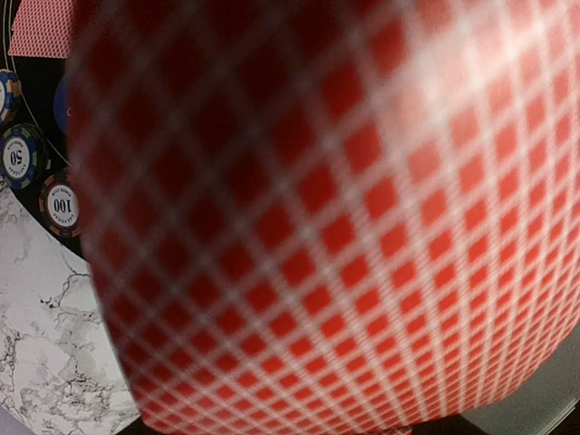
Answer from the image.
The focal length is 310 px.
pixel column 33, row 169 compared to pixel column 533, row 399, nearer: pixel column 33, row 169
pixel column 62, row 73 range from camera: 13.9 centimetres
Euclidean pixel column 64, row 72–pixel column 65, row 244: 11.6 centimetres
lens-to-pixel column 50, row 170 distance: 15.5 centimetres
